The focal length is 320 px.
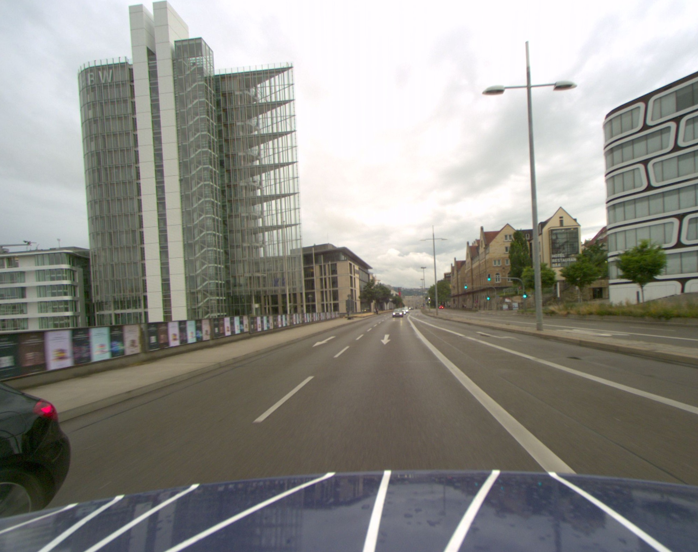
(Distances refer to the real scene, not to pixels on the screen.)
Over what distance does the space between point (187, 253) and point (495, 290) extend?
71.9 metres

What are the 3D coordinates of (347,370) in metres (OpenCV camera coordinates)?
(0.01, 2.61, 8.67)

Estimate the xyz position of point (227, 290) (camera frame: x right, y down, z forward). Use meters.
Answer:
(-28.42, 3.82, 81.71)

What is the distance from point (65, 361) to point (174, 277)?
252 feet

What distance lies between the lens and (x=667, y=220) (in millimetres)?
32703

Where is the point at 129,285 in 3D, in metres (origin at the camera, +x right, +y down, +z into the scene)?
(-48.88, 2.75, 79.81)

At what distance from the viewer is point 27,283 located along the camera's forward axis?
8574 cm

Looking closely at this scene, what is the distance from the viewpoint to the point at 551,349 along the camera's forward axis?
10591 millimetres

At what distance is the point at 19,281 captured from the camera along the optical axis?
86.5 metres

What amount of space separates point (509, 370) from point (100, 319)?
99996 millimetres

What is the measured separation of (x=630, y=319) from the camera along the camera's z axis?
72.2 ft

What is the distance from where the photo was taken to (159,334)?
440 inches

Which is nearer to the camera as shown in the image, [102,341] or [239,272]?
[102,341]

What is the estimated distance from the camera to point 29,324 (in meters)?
85.9

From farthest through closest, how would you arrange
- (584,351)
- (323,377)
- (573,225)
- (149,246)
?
(149,246) > (573,225) > (584,351) > (323,377)

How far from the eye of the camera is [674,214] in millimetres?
32215

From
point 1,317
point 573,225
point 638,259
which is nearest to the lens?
point 638,259

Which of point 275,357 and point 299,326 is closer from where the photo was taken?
point 275,357

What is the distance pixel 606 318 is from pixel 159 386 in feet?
103

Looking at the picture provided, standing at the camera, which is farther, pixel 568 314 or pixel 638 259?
pixel 568 314

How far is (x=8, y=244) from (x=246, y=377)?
113784 mm

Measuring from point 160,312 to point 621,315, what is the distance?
276 ft

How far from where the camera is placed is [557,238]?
64.4 meters
